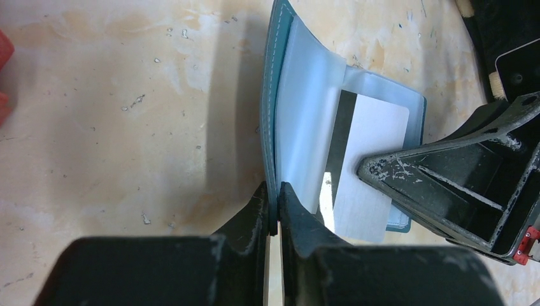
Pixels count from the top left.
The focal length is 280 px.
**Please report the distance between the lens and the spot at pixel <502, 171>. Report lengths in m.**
Approximately 0.160 m.

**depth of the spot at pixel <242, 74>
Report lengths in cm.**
Approximately 14.6 cm.

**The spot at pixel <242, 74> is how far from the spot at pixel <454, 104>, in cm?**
Approximately 21.9 cm.

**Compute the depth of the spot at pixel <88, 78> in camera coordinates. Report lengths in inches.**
Approximately 4.4 in.

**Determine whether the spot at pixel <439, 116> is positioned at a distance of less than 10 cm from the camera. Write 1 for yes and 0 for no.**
0

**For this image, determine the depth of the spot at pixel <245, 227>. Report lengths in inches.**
Approximately 3.3 in.

